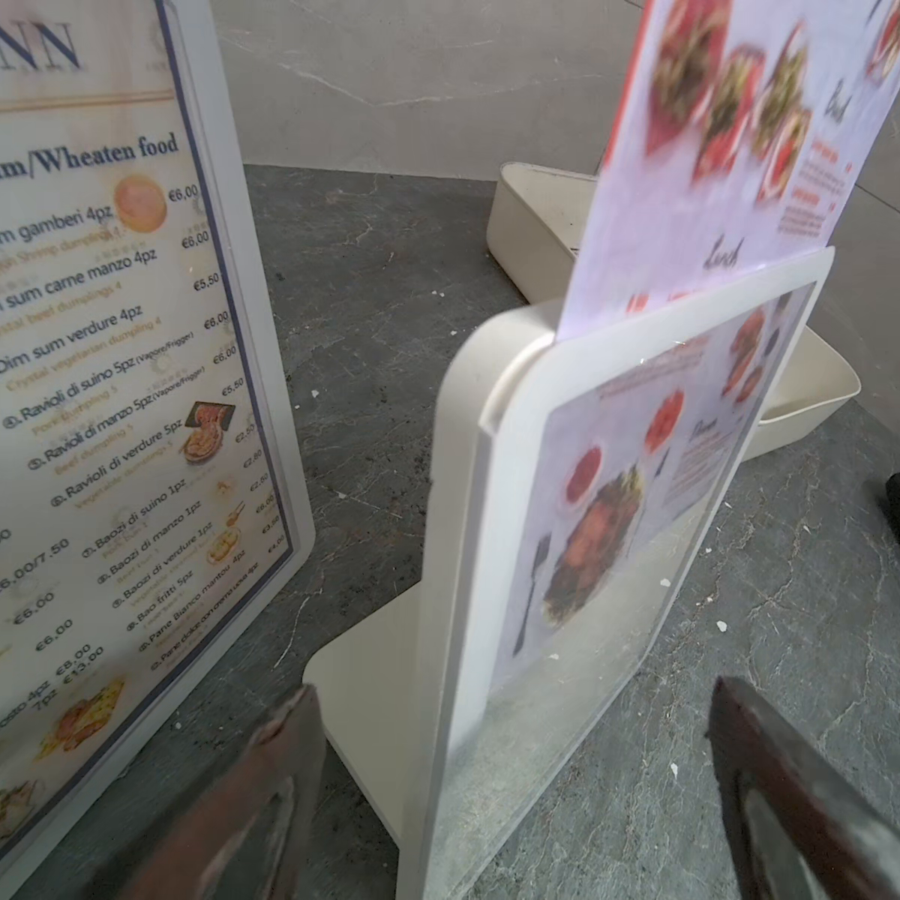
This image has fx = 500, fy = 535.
the DIM SUM INN menu near [43, 526] sideways correction (metres; positive means right): -0.126
gripper-frame vertical shift to the DIM SUM INN menu near [43, 526] (metres; positive means up): 0.006
tool tip to the DIM SUM INN menu near [43, 526] along axis (metres): 0.047
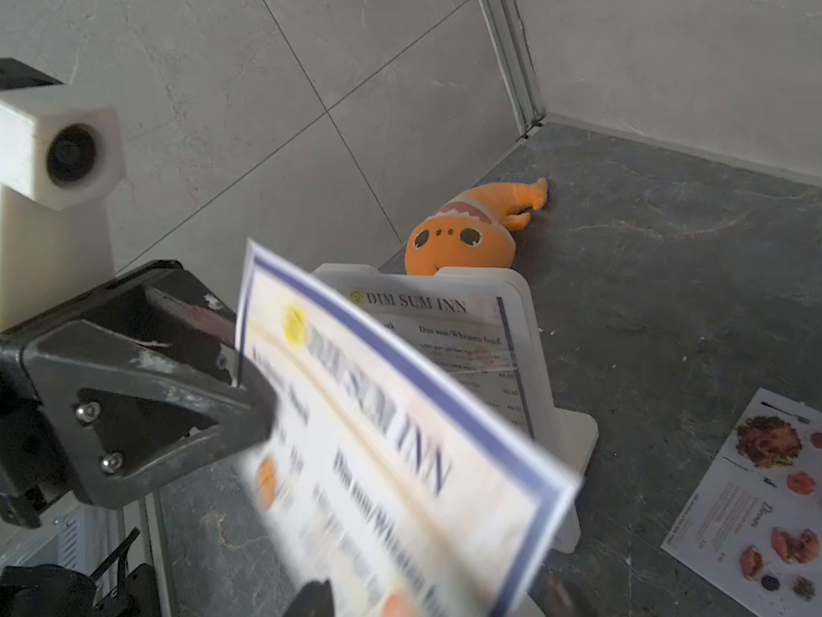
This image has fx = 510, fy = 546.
the orange plush toy sideways correction (metres; use signs: + is right): 0.015
tool tip to the orange plush toy along axis (metres): 0.439
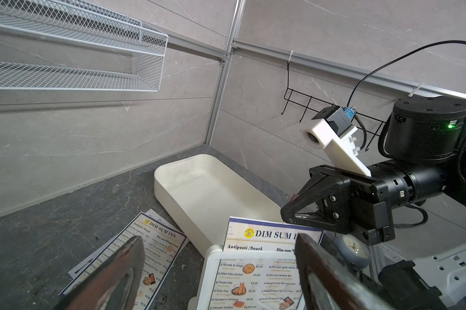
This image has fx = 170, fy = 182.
the DIM SUM INN menu near [258, 283] sideways correction (metres; count right as positive): 0.053
tool tip to the DIM SUM INN menu near [258, 283] along axis (metres): 0.069
